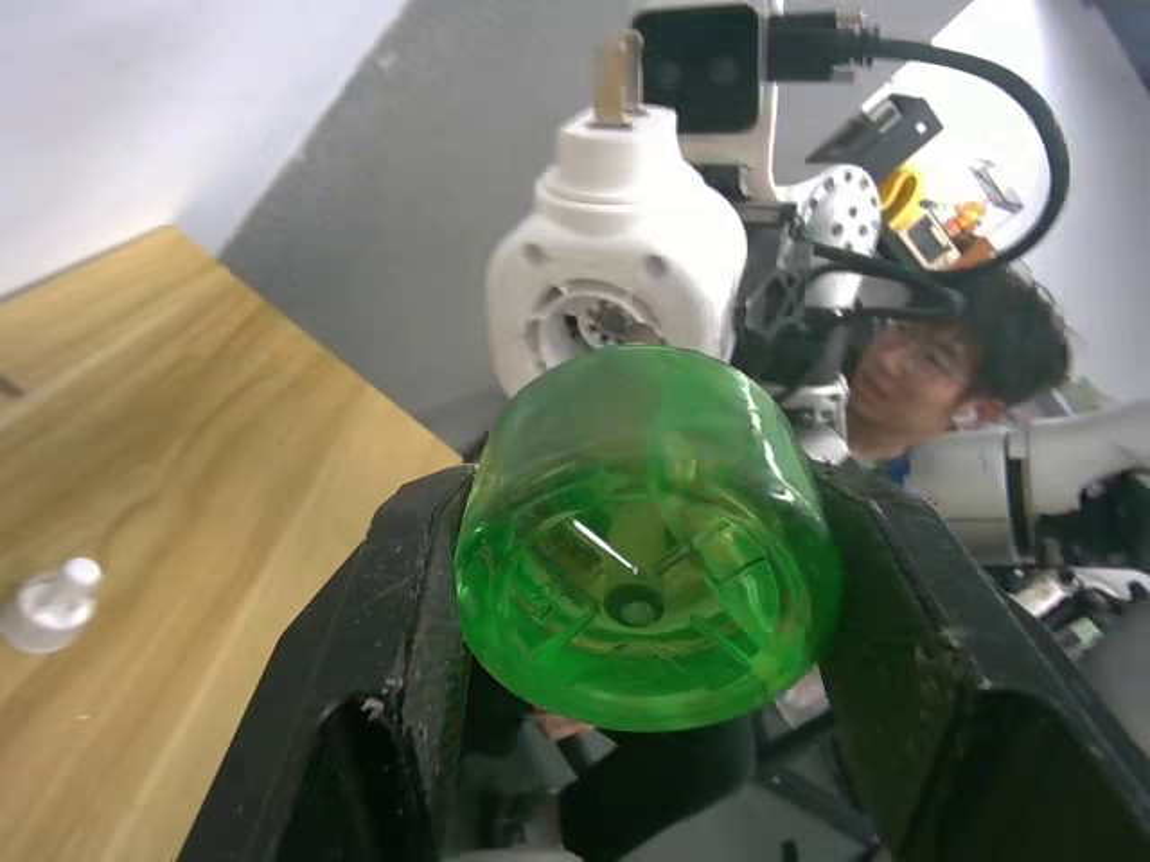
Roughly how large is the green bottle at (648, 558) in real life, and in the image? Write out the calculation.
Real size ≈ 4.7 cm
Edge pixels: (648, 347), (648, 730)
Apparent size = 730 - 347 = 383 px
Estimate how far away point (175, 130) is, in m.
0.411
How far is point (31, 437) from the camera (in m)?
0.333
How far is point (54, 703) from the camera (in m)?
0.268
